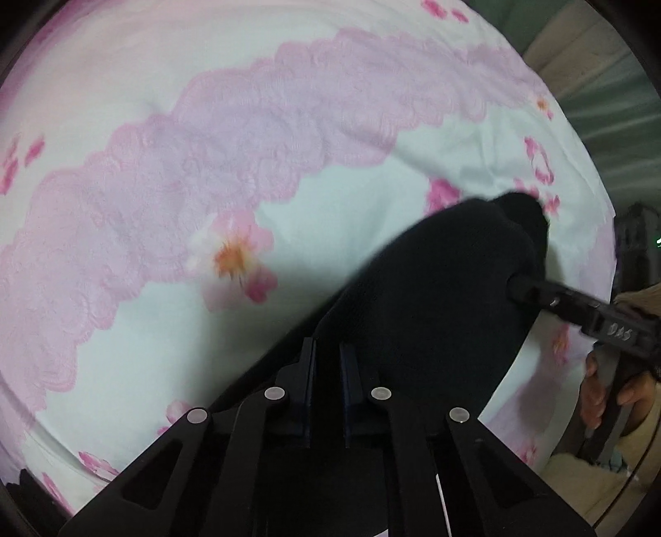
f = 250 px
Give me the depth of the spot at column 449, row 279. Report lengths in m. 0.151 metres.
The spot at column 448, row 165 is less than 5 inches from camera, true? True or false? False.
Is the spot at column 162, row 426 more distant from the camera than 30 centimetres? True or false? False.
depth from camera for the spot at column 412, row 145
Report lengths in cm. The depth is 18.1 centimetres.
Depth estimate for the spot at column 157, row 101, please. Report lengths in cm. Roughly 13.0 centimetres.
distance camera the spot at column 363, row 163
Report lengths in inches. Somewhere near 6.8 inches.
